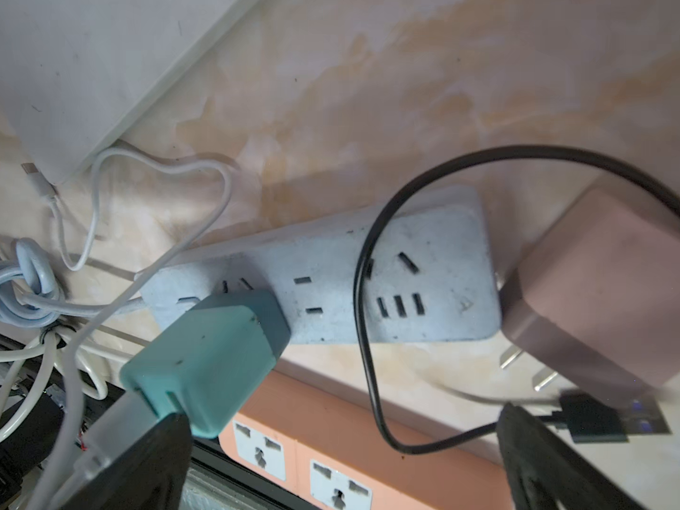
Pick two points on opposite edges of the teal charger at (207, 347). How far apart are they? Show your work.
True span ≈ 4.0 cm
Edge pixels: (177, 319), (253, 392)
Span in the image = sqrt((253 - 177)^2 + (392 - 319)^2) = 105 px
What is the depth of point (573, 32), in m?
0.088
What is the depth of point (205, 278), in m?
0.148
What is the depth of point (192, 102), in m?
0.146
